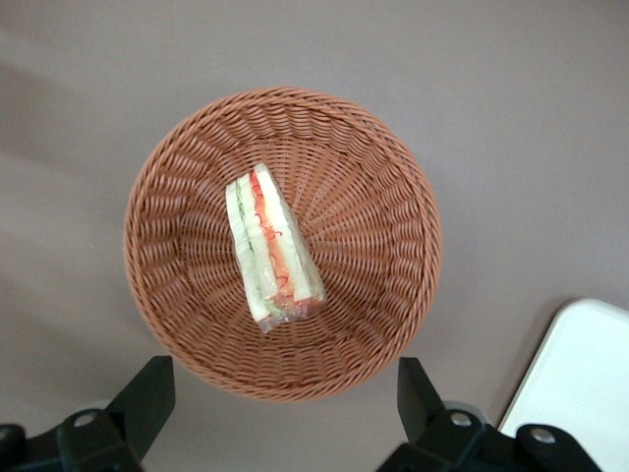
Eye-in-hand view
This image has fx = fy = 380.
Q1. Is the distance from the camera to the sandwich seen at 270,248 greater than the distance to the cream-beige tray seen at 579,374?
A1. No

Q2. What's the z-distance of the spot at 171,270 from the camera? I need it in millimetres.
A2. 385 millimetres or so.

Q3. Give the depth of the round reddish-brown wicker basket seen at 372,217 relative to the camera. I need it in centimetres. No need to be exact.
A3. I'd estimate 38 centimetres.

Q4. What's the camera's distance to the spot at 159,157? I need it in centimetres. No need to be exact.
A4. The spot at 159,157 sits about 34 centimetres away.

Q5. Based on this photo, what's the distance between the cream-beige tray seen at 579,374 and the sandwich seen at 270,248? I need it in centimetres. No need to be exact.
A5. About 38 centimetres apart.

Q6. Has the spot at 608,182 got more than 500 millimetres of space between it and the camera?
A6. No

